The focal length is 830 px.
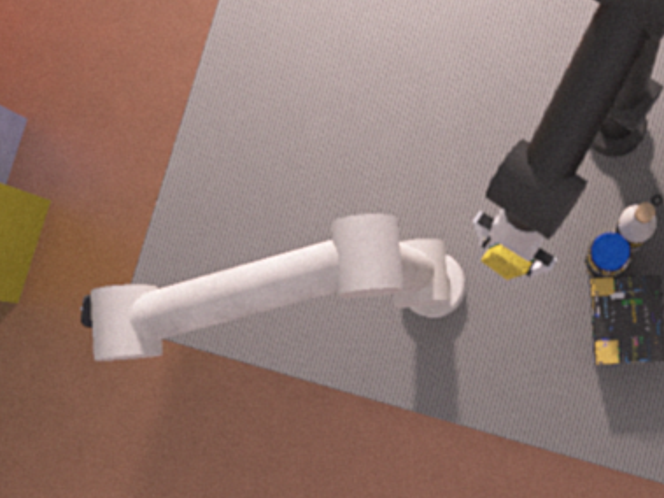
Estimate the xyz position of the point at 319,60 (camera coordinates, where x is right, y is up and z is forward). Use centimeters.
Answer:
(-1.9, 36.7, 165.5)

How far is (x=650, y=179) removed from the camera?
146.4 centimetres

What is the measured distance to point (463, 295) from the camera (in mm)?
1508

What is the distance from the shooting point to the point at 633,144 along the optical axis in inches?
56.96

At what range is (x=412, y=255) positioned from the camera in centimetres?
121.8

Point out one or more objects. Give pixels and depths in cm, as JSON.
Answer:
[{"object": "sponge", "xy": [505, 262], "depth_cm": 125.5}, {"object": "jar", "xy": [607, 255], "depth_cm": 132.3}]

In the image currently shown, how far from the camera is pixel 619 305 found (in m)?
1.38

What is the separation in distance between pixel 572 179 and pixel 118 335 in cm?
66.8

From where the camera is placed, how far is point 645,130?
1.45m

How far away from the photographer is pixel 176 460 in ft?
7.51

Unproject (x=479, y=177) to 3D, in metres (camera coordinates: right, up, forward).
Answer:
(0.278, 0.134, 1.543)

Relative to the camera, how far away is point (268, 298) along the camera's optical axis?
1157 mm
